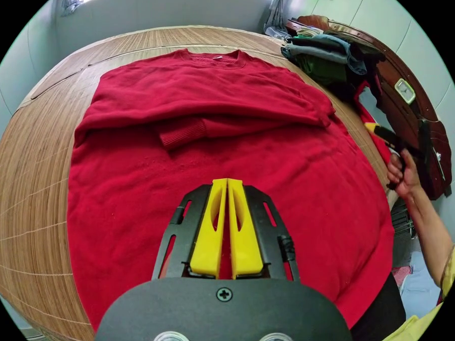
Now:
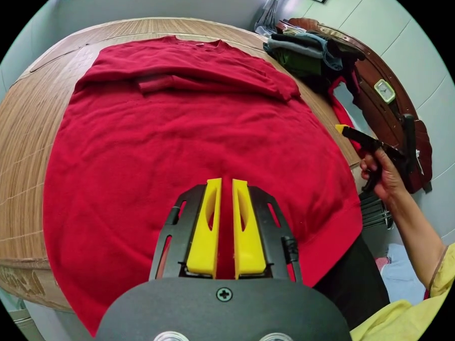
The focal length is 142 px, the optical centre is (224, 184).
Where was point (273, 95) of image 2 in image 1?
[316, 123]
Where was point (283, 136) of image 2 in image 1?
[333, 183]
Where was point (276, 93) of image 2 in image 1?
[318, 121]
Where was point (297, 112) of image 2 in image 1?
[337, 140]
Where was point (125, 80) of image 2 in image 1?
[137, 126]
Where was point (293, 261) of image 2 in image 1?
on the gripper
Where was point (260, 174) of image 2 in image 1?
[317, 247]
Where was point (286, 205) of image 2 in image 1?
[337, 272]
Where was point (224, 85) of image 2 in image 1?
[265, 122]
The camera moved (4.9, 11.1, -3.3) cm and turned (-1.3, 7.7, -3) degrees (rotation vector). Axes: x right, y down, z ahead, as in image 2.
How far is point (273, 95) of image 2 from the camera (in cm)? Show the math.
In image 1: (316, 123)
Lens distortion: too large to triangulate
Depth ~ 34.5 cm
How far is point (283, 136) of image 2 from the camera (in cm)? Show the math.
In image 1: (333, 183)
Lens distortion: too large to triangulate
Depth ~ 29.1 cm
